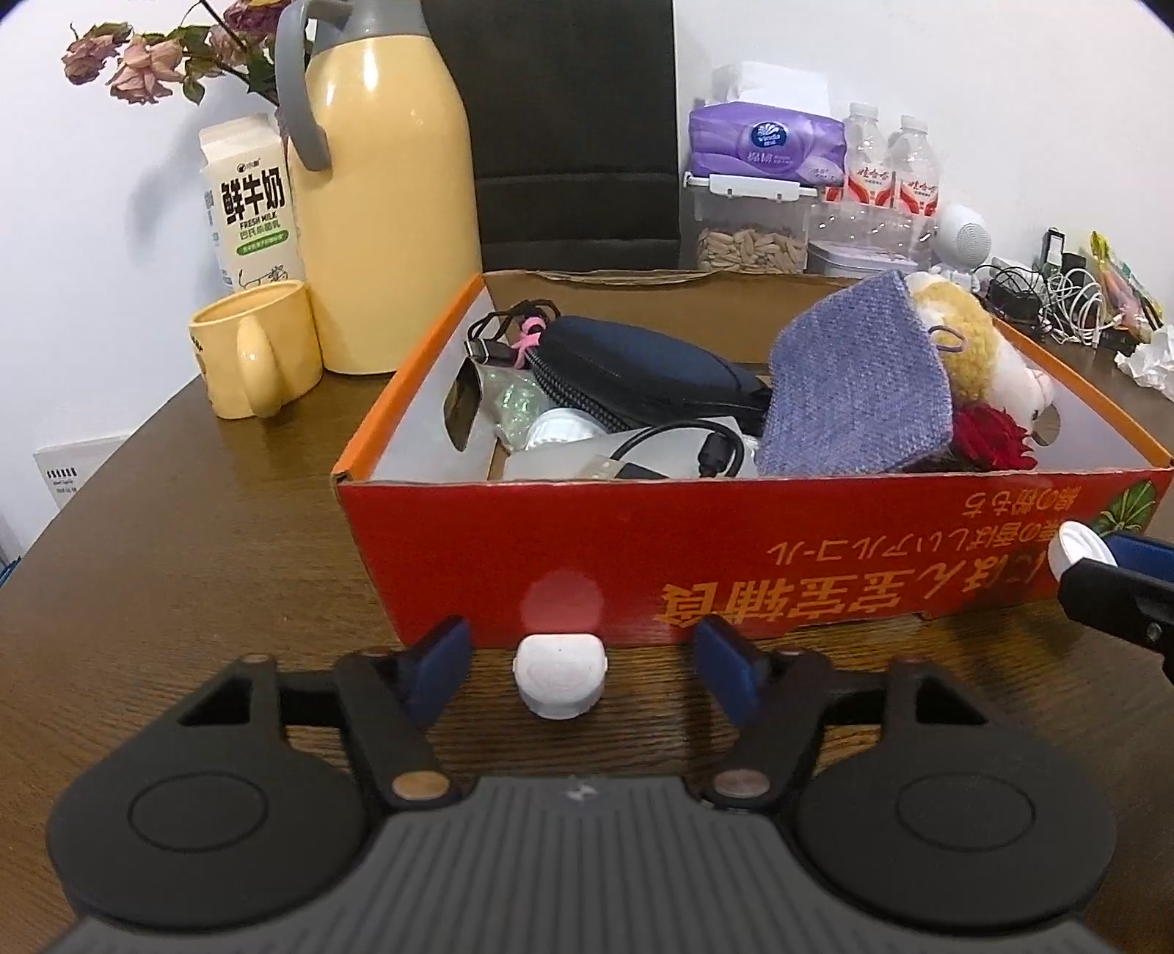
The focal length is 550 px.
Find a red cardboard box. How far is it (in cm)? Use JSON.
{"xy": [734, 558], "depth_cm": 14.7}
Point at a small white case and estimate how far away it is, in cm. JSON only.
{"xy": [562, 672], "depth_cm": 15.5}
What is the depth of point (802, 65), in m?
0.42
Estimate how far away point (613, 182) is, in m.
0.42
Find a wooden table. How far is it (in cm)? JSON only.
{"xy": [184, 551], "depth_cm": 22.2}
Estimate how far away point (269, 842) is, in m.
0.04
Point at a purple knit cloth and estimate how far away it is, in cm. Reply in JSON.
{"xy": [859, 390], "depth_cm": 17.8}
